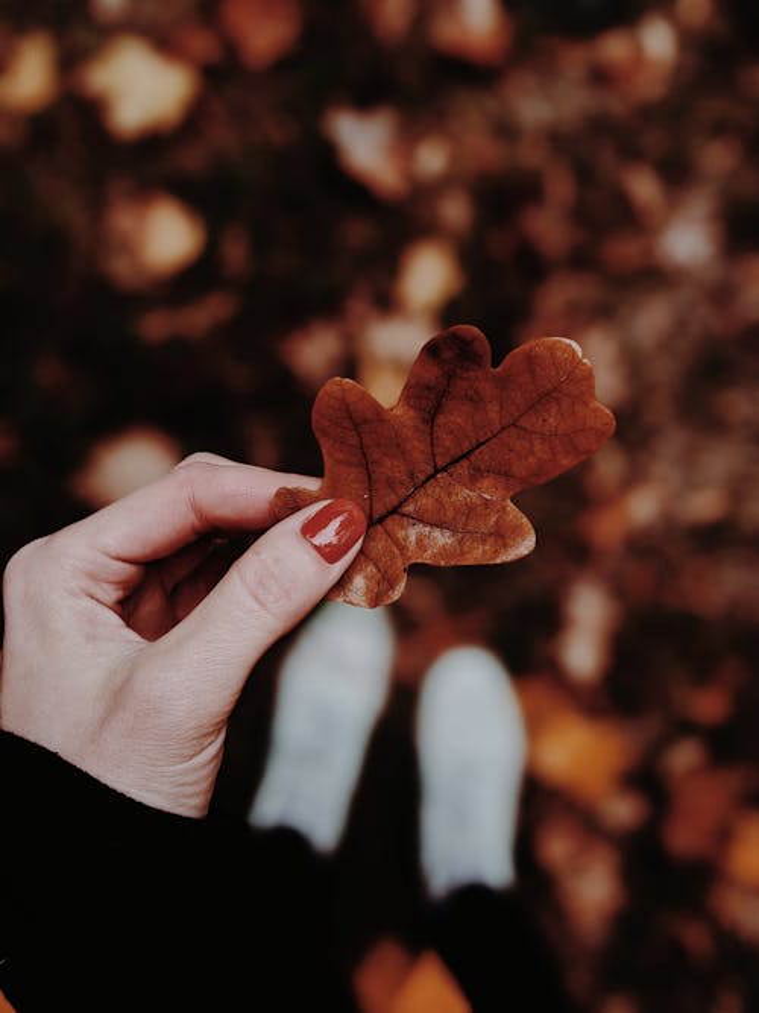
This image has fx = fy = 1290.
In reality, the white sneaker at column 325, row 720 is 3.2 inches wide.
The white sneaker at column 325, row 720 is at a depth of 42.5 inches.
